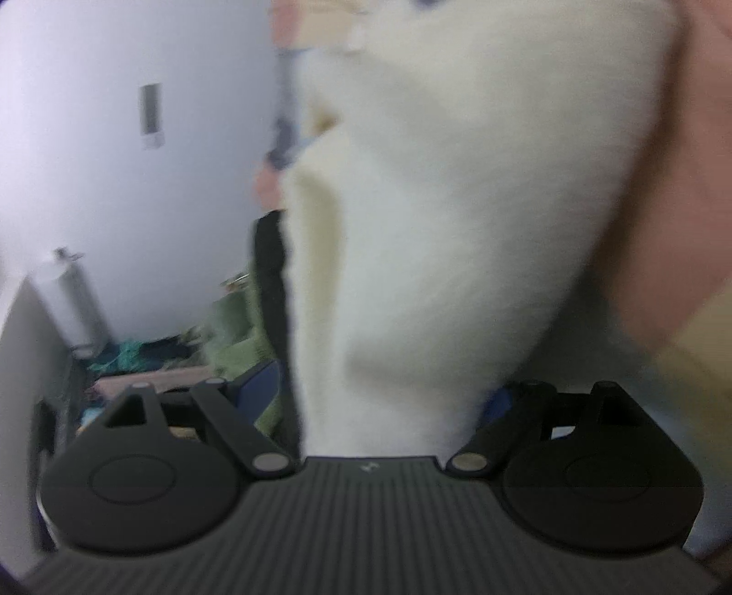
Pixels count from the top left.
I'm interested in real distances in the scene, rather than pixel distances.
Q: What is the Euclidean distance between the point at (217,251) and the point at (267,175)? A rough figure will do. Reply in plain English.
A: approx 141cm
Q: What is the Euclidean distance between the point at (216,101) and the point at (163,37)? A rough figure will do. Reply in plain English.
A: approx 46cm
Q: What is the Euclidean distance between the point at (83,262) and the point at (216,20)? A rough figure will do. Reply in plain English.
A: approx 165cm
